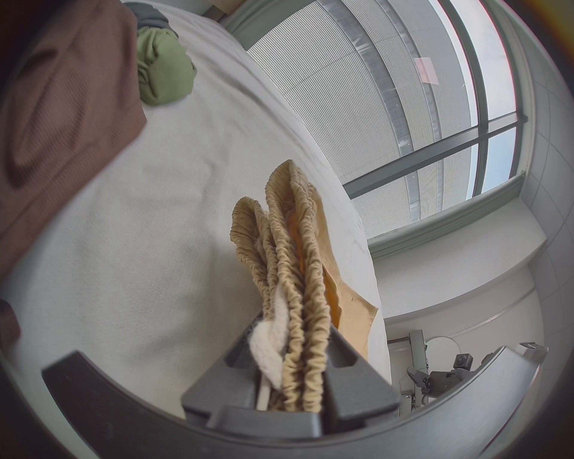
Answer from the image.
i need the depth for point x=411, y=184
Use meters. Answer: Point x=411, y=184 sits about 1.180 meters away.
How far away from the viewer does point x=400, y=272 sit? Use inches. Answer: It's 64.0 inches away.
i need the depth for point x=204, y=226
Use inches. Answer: 4.9 inches from the camera.
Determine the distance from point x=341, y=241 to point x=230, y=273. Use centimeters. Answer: The distance is about 41.0 centimeters.
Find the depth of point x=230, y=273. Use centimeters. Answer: The depth is 13.1 centimeters.
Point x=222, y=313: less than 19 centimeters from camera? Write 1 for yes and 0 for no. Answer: 1
